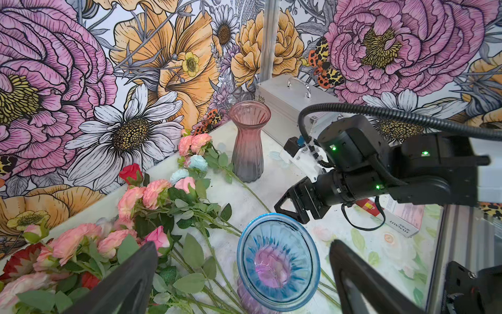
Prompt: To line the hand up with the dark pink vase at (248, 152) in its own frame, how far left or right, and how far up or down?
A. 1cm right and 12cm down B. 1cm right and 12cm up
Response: A.

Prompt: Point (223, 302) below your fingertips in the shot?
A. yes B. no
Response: A.

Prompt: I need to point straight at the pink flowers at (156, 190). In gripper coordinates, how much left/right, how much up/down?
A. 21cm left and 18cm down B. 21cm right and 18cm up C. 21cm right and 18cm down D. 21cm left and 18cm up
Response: A.

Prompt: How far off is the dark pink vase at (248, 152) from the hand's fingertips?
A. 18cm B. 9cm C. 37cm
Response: C.

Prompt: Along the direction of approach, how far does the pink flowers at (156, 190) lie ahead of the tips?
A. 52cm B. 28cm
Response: B.

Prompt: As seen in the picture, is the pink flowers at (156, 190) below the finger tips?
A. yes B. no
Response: B.

